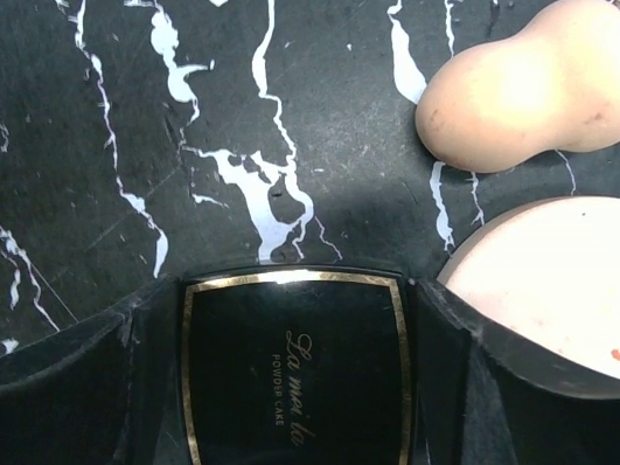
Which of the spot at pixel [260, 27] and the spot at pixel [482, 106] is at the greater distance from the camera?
spot at pixel [260, 27]
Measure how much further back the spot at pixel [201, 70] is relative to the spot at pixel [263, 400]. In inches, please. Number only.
0.8
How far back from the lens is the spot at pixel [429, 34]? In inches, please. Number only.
5.8
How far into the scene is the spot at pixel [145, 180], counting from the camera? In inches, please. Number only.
6.2
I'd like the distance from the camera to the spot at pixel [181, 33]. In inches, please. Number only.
6.1
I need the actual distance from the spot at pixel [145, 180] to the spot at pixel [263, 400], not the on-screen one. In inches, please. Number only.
3.0
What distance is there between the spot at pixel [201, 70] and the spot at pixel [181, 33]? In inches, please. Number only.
0.5
